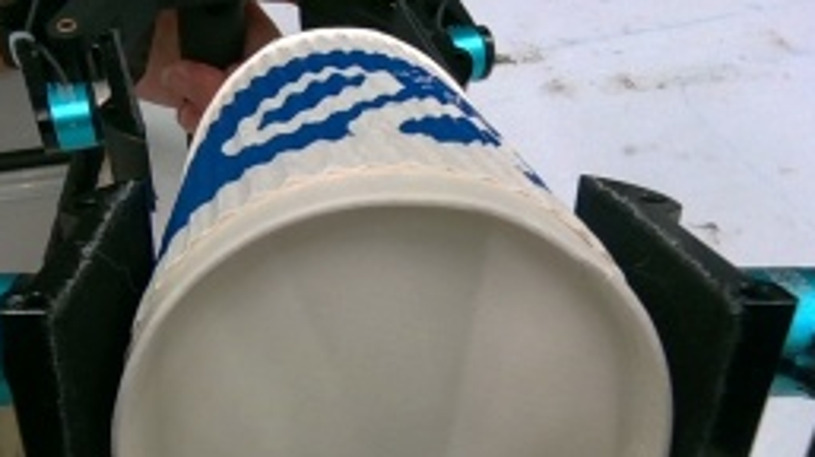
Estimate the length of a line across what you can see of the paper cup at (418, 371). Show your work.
Real span: about 5.9 cm
Endpoints: (151, 286), (665, 450)
Span in the image = sqrt((665 - 151)^2 + (450 - 286)^2) = 540 px
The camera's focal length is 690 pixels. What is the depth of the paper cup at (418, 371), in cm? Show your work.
Depth = focal length * real span / span in the image = 690 * 5.9 / 540 = 7.5 cm
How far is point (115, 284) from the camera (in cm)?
8.7
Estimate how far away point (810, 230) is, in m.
0.287
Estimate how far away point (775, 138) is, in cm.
33.3
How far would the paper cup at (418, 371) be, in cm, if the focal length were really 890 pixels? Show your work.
Depth = focal length * real span / span in the image = 890 * 5.9 / 540 = 9.7 cm
